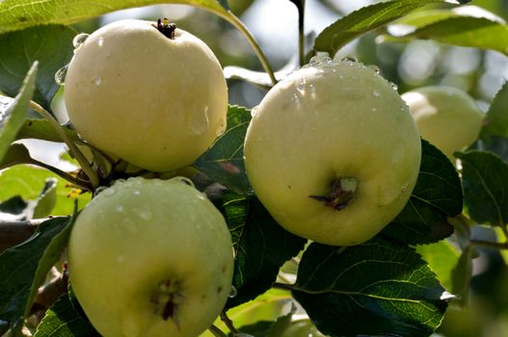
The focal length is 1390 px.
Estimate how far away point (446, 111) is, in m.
0.759
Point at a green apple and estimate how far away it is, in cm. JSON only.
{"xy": [333, 153], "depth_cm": 52.3}
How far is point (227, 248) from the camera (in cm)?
51.0
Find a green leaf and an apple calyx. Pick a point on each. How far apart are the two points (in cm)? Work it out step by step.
Green leaf: at (255, 246), depth ~ 59.8 cm
Apple calyx: at (168, 300), depth ~ 49.7 cm
Gap in the image plane ~ 3.4 cm
Depth gap = 59.8 - 49.7 = 10.1 cm
Total distance = sqrt(gap in the image plane**2 + depth gap**2) = sqrt(3.4**2 + 10.1**2) = 10.7 cm
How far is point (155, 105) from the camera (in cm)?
54.9
